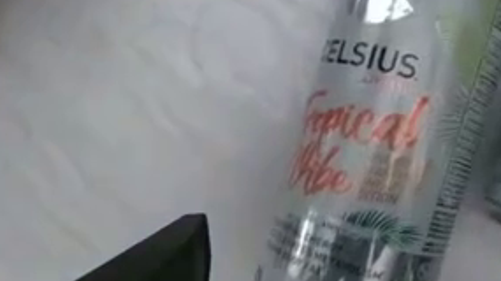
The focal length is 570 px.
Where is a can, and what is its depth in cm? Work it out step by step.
Pixel: (422, 32)
Edges: (306, 110), (471, 161)
Size in pixels = √((471 - 306)² + (161 - 110)²) = 173 px
True size ≈ 5.6 cm
Depth = focal length × true size / size in pixels = 570 × 5.6 / 173 = 18.5 cm
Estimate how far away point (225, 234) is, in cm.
23.2
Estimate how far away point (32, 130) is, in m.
0.233
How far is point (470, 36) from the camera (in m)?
0.170
